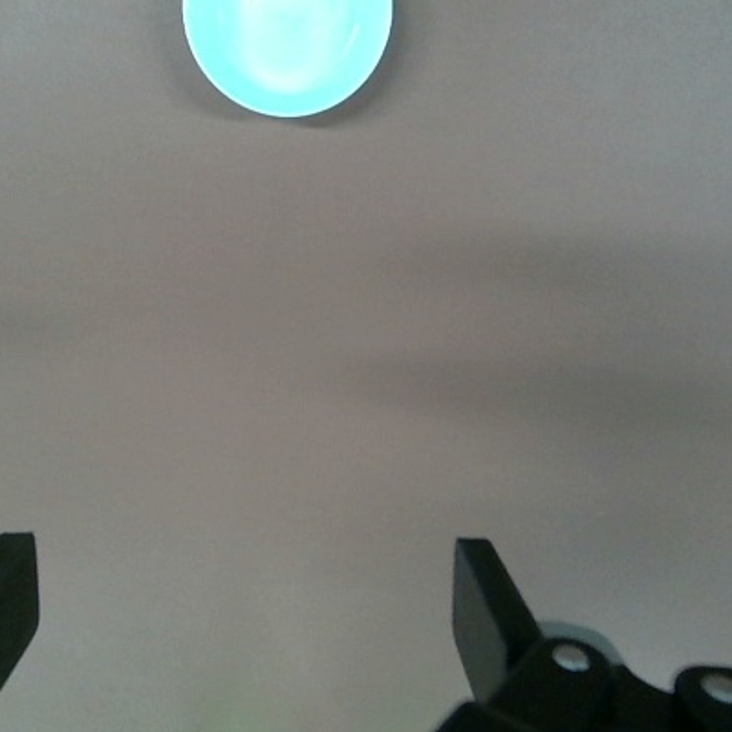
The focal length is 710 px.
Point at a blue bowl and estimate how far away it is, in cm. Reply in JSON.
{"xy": [288, 6], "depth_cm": 43.9}
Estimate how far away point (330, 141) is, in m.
0.463
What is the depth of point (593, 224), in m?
0.470
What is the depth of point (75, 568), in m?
0.555
